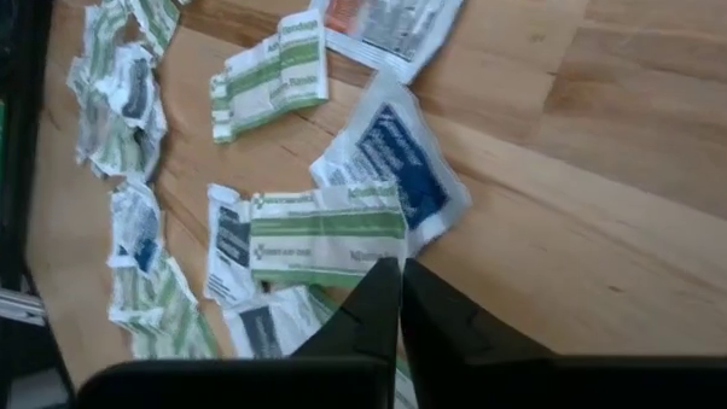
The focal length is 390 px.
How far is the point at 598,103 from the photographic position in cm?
8.6

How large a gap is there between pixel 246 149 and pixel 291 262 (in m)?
0.06

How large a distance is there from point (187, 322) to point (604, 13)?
212 millimetres

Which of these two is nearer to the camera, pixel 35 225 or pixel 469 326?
pixel 469 326

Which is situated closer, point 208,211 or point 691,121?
point 691,121

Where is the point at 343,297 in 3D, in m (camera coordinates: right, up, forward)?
(-0.007, -0.031, 0.132)

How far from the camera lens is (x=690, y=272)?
0.249 feet

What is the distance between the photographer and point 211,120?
191 millimetres

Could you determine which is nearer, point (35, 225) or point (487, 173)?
point (487, 173)

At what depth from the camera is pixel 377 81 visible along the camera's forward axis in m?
0.12

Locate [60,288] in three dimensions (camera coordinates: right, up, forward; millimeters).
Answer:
(-286, -80, 367)

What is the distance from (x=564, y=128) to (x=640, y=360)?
6.8 cm

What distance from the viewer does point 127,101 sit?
24.1cm

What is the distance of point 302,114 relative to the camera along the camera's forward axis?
14.8cm

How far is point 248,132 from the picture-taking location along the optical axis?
171mm

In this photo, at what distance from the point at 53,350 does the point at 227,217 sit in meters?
0.34

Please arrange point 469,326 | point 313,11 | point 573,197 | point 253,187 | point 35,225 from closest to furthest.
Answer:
1. point 469,326
2. point 573,197
3. point 313,11
4. point 253,187
5. point 35,225

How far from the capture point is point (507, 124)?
0.10 meters

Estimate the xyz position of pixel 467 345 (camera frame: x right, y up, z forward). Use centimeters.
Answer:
(1.6, -2.2, 6.0)

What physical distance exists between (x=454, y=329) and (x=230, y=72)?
0.501ft

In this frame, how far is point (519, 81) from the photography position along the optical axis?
0.318ft

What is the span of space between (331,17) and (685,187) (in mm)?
115

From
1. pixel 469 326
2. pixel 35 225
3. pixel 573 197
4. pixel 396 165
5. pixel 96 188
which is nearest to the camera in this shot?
pixel 469 326
